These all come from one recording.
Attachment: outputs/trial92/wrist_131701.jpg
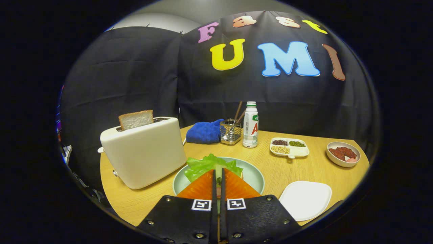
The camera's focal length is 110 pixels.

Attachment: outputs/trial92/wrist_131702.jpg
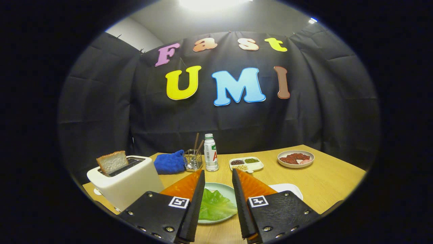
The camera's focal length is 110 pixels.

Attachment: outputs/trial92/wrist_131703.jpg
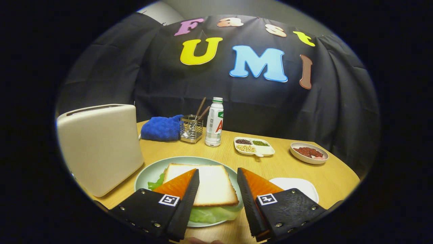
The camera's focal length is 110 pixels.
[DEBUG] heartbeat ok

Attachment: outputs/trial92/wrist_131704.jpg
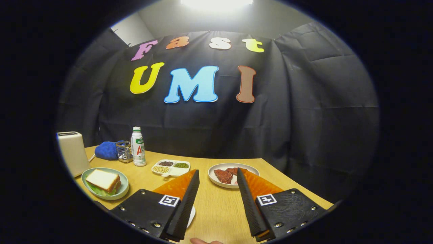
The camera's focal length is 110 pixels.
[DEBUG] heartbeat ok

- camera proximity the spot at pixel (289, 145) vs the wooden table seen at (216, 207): The wooden table seen at (216, 207).
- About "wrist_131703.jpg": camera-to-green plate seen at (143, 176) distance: 16 cm.
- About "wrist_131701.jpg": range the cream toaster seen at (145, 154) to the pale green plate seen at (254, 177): 28 cm.
